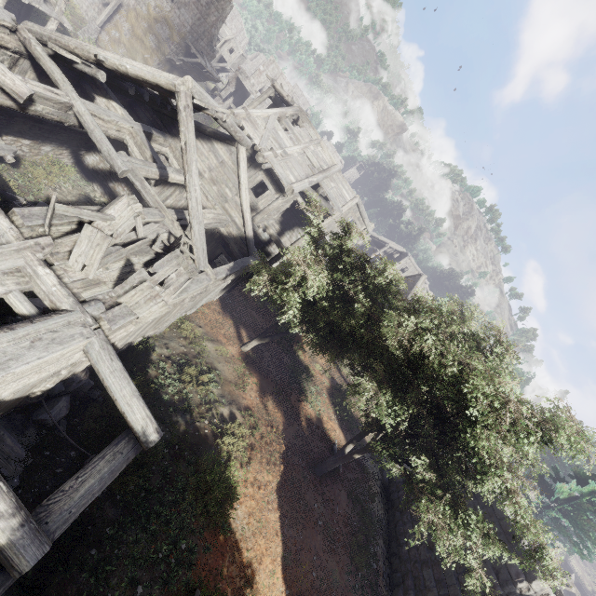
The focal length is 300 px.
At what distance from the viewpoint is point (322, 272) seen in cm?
1065

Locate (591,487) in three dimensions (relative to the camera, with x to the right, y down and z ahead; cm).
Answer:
(2050, 1323, 2080)

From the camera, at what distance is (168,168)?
457 inches

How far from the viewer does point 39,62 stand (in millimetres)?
8852

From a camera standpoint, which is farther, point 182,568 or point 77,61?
point 77,61

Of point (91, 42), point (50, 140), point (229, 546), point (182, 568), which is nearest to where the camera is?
point (182, 568)

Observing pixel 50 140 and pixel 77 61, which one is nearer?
pixel 77 61

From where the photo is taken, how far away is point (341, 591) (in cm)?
926

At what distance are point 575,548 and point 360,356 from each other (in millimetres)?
23137

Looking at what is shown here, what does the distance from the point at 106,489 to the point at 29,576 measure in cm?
164

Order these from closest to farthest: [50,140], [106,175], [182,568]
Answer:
1. [182,568]
2. [50,140]
3. [106,175]

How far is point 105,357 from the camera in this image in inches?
218

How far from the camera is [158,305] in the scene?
21.3 feet

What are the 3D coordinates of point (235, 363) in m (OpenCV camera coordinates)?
(-2.70, 2.82, 12.80)

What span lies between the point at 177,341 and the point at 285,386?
5.39m

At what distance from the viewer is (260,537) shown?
815 centimetres

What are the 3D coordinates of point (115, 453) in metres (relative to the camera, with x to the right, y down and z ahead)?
(-3.38, 2.89, 5.53)

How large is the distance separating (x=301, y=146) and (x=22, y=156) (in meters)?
13.5

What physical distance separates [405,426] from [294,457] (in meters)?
4.32

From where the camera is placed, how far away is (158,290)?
7.33 m

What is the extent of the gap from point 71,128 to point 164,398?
12.4 metres

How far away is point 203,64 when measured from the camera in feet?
87.1

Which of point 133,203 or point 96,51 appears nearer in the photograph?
point 133,203
